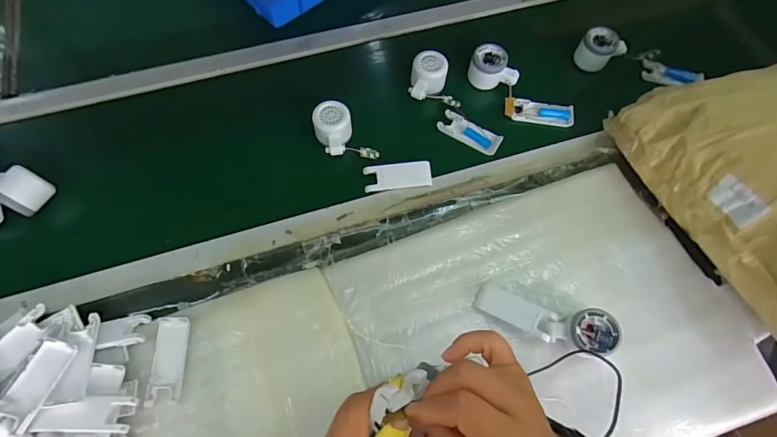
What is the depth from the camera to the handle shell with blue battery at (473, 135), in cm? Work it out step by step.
Opposite edges: (437, 122), (496, 151)
Physical size parallel to the image plane ~ 11.0 cm
Size in pixels = sqrt((496 - 437)**2 + (151 - 122)**2) = 66 px
Focal length ~ 400 px
Distance = focal length * physical size / size in pixels = 400 * 11.0 / 66 = 66.7 cm
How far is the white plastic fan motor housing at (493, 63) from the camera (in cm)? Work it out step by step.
Opposite edges: (467, 73), (519, 73)
Physical size parallel to the image plane ~ 9.1 cm
Size in pixels = 519 - 467 = 52 px
Distance = focal length * physical size / size in pixels = 400 * 9.1 / 52 = 70.0 cm
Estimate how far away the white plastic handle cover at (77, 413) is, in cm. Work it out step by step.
Opposite edges: (29, 427), (129, 427)
Physical size parallel to the image plane ~ 11.5 cm
Size in pixels = 129 - 29 = 100 px
Distance = focal length * physical size / size in pixels = 400 * 11.5 / 100 = 46.0 cm
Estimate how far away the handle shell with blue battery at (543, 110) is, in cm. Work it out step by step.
Opposite edges: (504, 108), (574, 117)
Physical size parallel to the image plane ~ 11.9 cm
Size in pixels = sqrt((574 - 504)**2 + (117 - 108)**2) = 71 px
Distance = focal length * physical size / size in pixels = 400 * 11.9 / 71 = 67.0 cm
